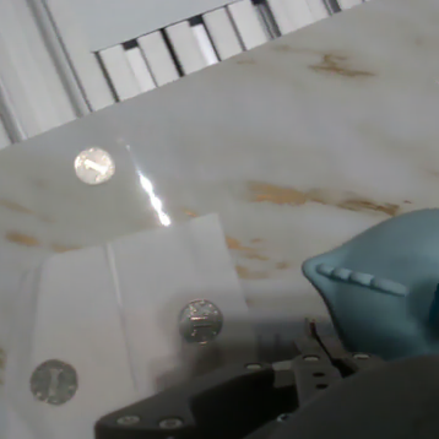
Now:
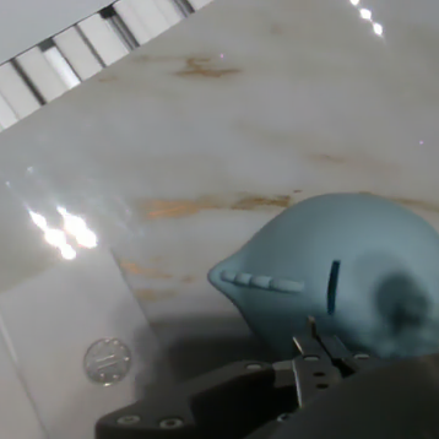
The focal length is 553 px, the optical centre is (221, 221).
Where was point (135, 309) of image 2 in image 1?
[234, 281]
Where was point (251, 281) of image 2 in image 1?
[351, 277]
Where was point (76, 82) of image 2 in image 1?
[215, 60]
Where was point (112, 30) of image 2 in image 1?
[258, 16]
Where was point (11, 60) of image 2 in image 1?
[161, 30]
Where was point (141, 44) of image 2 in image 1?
[283, 34]
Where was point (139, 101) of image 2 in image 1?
[269, 87]
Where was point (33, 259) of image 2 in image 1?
[144, 216]
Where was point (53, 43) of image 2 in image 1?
[201, 20]
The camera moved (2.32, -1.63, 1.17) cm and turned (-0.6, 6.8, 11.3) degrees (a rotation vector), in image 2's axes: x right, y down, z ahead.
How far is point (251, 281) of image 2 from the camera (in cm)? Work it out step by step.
Same point in image 1: (351, 277)
Lens distortion: small
Corrected for the turn = (351, 277) rotated by (0.6, -6.8, -11.3) degrees = (291, 250)
Shift in x = 291 - 251 = 40 px
Pixels from centre = 291 - 221 = 70 px
Depth = (focal length * move right - pixels from centre * move ahead) / shift = (553 * 2.32 - 70 * 1.17) / 40 = (1282.96 - 81.9) / 40 = 1201.06 / 40 = 30.0 cm
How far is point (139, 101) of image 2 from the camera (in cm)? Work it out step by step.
Same point in image 1: (269, 87)
Lens distortion: small
Corrected for the turn = (269, 87) rotated by (0.6, -6.8, -11.3) degrees = (176, 81)
Shift in x = 176 - 139 = 37 px
Pixels from centre = 176 - 221 = -45 px
Depth = (focal length * move right - pixels from centre * move ahead) / shift = (553 * 2.32 - (-45) * 1.17) / 37 = (1282.96 - (-52.65)) / 37 = 1335.61 / 37 = 36.1 cm
